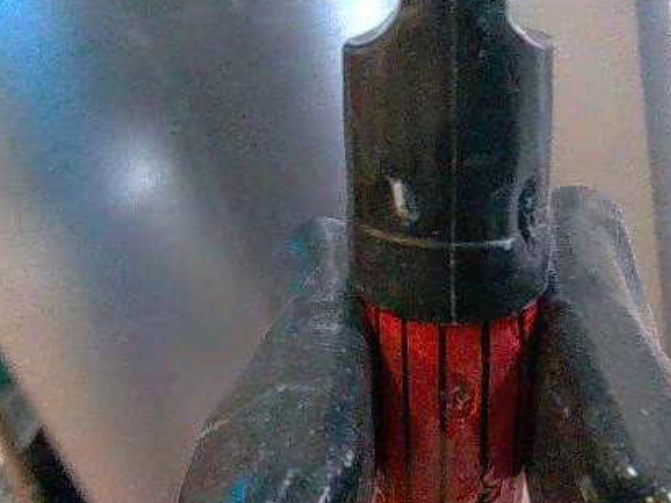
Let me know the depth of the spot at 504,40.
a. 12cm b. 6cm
b. 6cm
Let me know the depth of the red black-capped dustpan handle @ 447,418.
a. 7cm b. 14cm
a. 7cm
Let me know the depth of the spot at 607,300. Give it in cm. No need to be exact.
7cm
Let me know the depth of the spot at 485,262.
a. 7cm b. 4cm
a. 7cm
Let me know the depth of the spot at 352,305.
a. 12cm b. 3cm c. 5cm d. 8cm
d. 8cm
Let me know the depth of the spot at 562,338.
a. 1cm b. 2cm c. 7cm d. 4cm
c. 7cm
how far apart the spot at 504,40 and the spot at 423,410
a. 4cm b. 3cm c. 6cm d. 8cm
a. 4cm
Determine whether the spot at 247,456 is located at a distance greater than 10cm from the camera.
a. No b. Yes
a. No
